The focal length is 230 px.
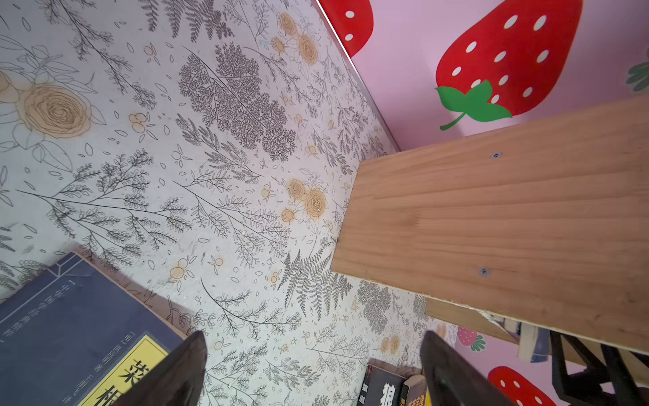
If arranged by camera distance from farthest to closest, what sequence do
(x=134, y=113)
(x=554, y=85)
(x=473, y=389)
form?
(x=554, y=85) → (x=134, y=113) → (x=473, y=389)

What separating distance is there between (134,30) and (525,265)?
0.419m

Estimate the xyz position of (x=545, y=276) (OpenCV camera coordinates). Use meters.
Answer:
(0.197, 0.053, 0.195)

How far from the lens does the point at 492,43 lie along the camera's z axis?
336mm

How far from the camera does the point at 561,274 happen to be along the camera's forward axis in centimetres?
18.9

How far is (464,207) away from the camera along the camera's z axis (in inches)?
10.38

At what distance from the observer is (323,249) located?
364mm

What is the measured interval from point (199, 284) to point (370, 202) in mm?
261

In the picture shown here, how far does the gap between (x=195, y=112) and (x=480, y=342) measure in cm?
96.0

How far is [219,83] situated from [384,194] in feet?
0.866

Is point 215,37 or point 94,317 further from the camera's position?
point 215,37

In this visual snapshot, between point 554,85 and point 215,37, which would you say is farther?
point 554,85

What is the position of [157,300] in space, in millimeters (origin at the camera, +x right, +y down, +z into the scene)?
(-158, 83, 225)

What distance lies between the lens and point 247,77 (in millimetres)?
288

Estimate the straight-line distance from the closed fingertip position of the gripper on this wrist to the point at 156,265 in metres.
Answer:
0.204

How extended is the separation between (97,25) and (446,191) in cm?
38.9

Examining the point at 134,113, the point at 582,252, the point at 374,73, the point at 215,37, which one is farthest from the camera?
the point at 374,73

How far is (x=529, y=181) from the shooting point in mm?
229

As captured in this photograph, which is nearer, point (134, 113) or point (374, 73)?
point (134, 113)

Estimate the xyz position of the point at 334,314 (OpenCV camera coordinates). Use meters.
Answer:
(0.029, 0.161, 0.377)

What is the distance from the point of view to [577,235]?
19.1 centimetres

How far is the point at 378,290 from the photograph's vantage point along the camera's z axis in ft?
1.496

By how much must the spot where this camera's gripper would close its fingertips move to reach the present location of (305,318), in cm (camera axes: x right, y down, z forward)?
(-1.7, 10.0, 24.3)

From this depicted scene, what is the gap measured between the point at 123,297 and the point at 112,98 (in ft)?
0.551

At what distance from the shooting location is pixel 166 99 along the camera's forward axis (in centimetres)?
23.2

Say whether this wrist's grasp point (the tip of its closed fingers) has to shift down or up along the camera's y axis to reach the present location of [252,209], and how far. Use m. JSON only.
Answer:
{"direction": "up", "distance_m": 0.052}

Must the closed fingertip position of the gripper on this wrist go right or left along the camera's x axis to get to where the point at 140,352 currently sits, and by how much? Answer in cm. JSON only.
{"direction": "left", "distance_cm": 15.8}
